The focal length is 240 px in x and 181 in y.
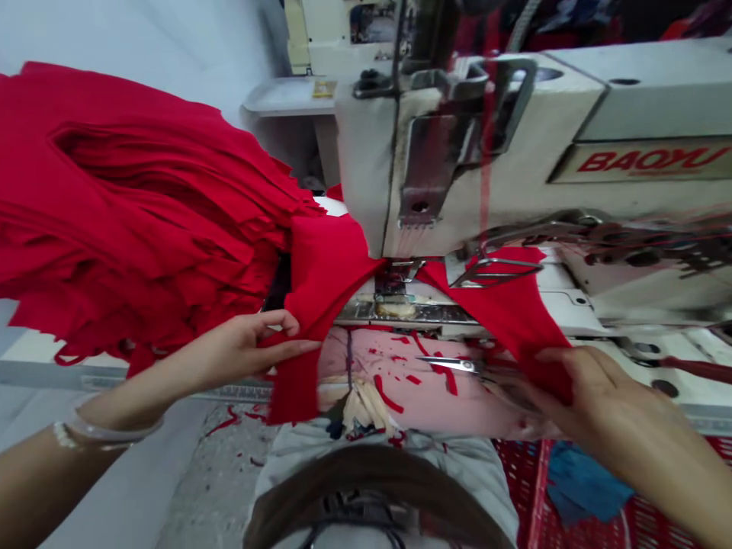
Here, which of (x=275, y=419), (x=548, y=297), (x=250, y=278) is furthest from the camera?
(x=250, y=278)

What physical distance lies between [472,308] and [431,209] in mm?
169

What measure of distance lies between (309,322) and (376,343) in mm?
116

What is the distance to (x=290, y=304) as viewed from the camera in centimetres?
27.5

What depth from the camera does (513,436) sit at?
0.286 metres

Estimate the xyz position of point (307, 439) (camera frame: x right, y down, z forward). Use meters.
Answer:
(-0.095, 0.351, 0.369)

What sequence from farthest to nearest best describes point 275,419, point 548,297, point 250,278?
point 250,278 → point 548,297 → point 275,419

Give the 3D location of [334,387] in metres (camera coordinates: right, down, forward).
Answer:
(-0.037, 0.176, 0.273)

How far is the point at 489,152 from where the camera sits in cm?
9.3

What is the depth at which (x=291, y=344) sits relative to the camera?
21.9cm

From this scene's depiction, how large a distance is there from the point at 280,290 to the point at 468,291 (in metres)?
0.301

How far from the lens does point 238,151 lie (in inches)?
11.69

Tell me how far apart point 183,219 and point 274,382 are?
0.821ft

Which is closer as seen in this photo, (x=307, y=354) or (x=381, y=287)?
(x=307, y=354)

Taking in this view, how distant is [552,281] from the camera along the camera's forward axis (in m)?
0.282

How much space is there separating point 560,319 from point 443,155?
24.5 cm

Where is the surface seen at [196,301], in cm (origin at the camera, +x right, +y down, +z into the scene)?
(-21.9, 4.6, 29.0)

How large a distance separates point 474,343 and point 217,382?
29.3 centimetres

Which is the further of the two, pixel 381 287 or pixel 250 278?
pixel 250 278

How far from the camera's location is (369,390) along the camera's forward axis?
0.277 m

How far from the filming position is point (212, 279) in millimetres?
295

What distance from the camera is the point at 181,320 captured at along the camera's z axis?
0.962ft
